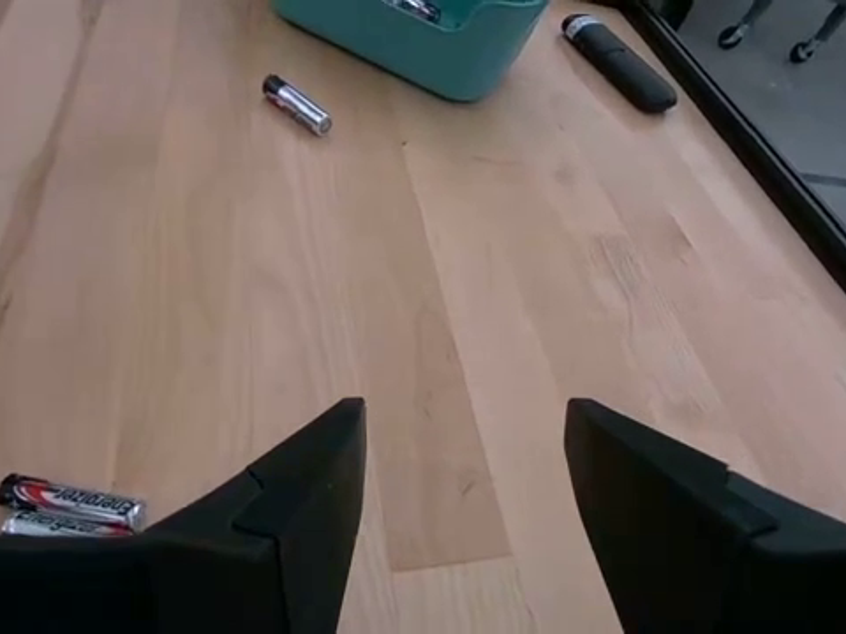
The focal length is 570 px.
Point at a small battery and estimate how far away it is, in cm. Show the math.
Location: (284, 95)
Endpoints: (264, 81), (328, 128)
Size in the image = sqrt((328 - 264)^2 + (128 - 81)^2) = 79 px
True size: about 4.9 cm
Depth = focal length * true size / size in the image = 570 * 4.9 / 79 = 35.4 cm
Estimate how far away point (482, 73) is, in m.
0.383
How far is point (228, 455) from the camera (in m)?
0.211
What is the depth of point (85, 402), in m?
0.209
